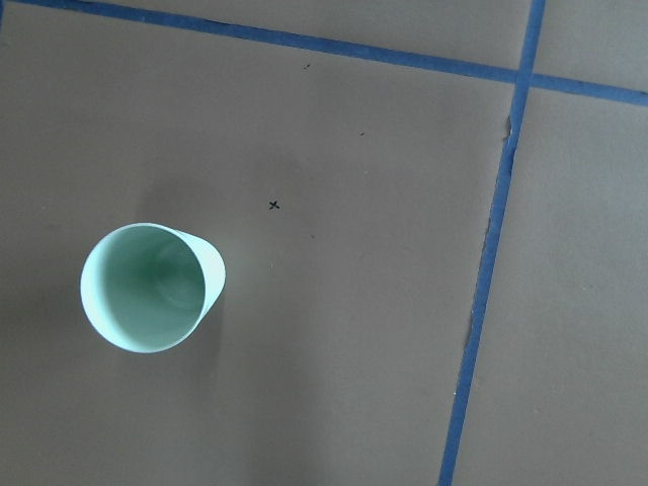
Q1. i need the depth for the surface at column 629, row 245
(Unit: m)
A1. 0.344 meters

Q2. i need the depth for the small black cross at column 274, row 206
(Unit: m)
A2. 0.352 meters

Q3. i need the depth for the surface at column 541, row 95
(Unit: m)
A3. 0.342 meters

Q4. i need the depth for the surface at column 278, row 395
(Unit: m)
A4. 0.359 meters

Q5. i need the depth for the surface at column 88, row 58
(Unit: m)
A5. 0.352 meters

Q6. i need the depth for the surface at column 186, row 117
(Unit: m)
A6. 0.352 meters

